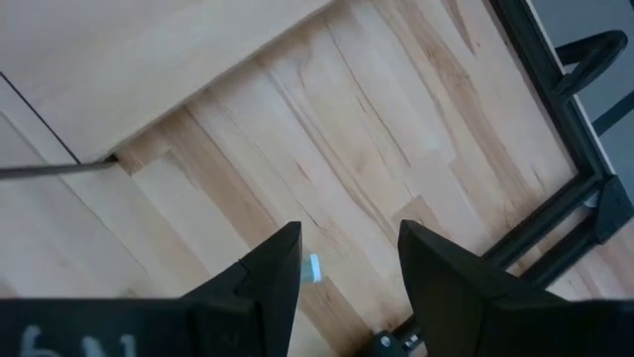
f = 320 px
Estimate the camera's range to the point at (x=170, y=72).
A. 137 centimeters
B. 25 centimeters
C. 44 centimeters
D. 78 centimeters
B.
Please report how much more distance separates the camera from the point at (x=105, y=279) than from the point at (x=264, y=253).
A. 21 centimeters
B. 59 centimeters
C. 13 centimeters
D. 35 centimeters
A.
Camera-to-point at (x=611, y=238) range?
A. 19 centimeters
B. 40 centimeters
B.
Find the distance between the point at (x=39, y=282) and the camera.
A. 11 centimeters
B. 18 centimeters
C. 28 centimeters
C.
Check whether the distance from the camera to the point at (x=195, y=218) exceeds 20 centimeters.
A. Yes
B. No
A.
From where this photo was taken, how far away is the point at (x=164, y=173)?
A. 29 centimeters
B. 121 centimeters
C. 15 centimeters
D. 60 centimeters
A.
